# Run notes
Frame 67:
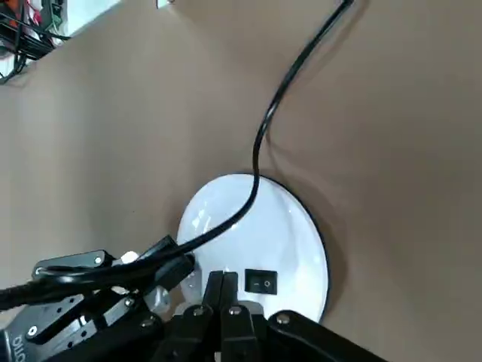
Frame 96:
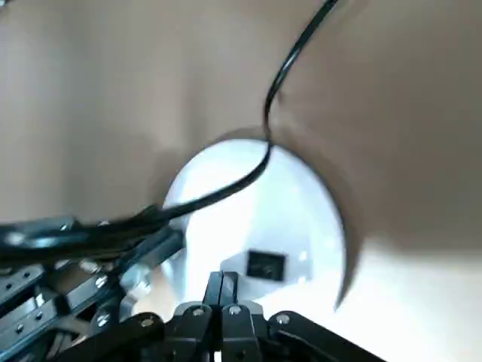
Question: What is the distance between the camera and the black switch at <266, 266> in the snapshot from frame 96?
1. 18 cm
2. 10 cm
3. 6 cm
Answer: 1

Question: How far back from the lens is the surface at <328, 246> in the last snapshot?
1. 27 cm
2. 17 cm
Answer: 2

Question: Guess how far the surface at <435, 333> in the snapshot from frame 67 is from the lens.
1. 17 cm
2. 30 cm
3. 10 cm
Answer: 1

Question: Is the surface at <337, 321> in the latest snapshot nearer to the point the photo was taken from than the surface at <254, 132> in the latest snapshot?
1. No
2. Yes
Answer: 2

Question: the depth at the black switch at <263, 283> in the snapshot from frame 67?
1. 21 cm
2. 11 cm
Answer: 1

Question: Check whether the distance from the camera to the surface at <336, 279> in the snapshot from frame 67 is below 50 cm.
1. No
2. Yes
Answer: 2

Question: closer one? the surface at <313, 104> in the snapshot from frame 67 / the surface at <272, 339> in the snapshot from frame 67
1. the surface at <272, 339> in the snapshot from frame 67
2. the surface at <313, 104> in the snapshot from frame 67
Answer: 1

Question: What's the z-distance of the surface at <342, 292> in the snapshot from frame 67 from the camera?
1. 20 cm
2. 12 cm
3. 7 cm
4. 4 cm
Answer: 1

